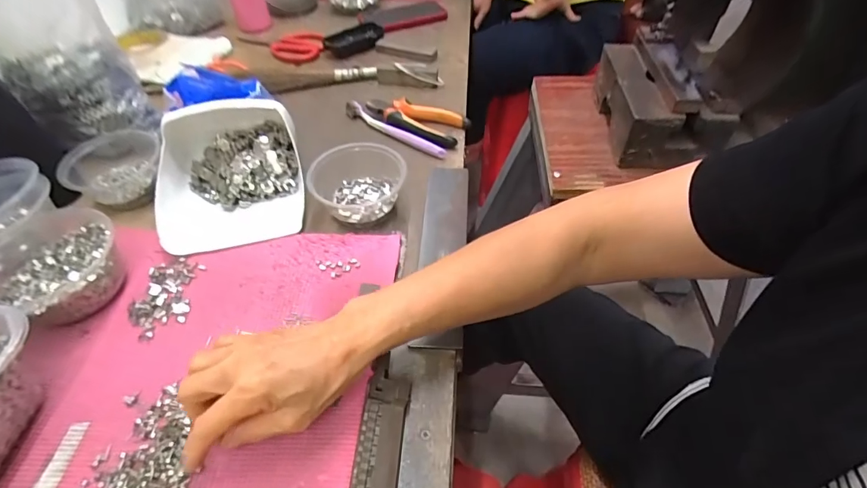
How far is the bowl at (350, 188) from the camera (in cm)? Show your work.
Opposite edges: (306, 178), (405, 178)
Physical size across the view ≈ 11.4 cm
Apparent size = 405 − 306 = 99 px
Focal length ≈ 430 px
Distance = focal length × physical size / apparent size = 430 × 11.4 / 99 = 49.5 cm
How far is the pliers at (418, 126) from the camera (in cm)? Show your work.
Opposite edges: (367, 101), (458, 142)
Physical size across the view ≈ 14.1 cm
Apparent size = √((458 − 367)² + (142 − 101)²) = 100 px
Distance = focal length × physical size / apparent size = 430 × 14.1 / 100 = 60.6 cm
